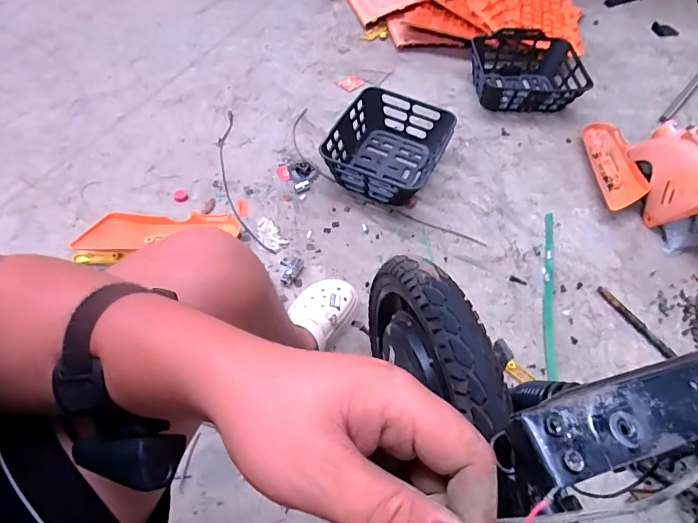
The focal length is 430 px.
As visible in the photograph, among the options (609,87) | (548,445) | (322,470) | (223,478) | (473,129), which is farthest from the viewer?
(609,87)

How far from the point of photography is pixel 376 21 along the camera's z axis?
1623 mm

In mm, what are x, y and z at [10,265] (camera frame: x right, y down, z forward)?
(-227, 3, 291)

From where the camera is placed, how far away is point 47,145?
3.782 ft

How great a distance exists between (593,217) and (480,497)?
47.82 inches

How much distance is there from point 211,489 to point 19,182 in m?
0.867

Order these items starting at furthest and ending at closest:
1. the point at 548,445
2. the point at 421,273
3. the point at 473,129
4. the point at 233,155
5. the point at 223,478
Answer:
1. the point at 473,129
2. the point at 233,155
3. the point at 223,478
4. the point at 421,273
5. the point at 548,445

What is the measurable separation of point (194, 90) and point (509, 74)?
1098 mm

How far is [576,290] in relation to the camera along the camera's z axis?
3.374 ft

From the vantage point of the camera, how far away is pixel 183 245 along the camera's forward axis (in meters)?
0.368

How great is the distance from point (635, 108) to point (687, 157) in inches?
20.18

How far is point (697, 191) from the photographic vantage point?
3.402ft

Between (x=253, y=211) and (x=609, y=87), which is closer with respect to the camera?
(x=253, y=211)

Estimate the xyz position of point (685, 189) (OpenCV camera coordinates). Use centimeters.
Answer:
(82.1, -17.6, 105.6)

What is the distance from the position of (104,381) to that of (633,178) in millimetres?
1392

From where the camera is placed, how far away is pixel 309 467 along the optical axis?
0.161m

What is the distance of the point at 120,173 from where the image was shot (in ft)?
3.714

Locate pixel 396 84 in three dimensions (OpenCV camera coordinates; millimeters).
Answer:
(161, -596, 1452)

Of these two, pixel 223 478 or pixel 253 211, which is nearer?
pixel 223 478

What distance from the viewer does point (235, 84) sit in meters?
1.284

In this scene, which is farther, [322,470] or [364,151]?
[364,151]

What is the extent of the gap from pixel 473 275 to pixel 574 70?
92.5 cm

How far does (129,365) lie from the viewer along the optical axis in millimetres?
232
